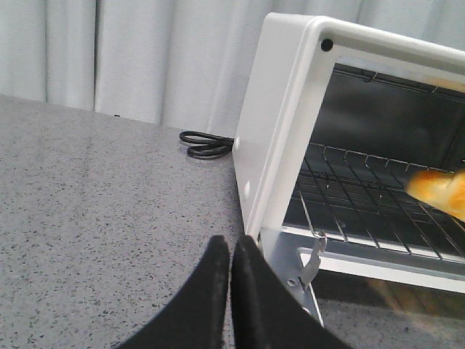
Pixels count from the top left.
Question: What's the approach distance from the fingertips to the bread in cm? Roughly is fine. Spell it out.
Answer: seventeen centimetres

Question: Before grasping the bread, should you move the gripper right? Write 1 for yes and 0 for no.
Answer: 1

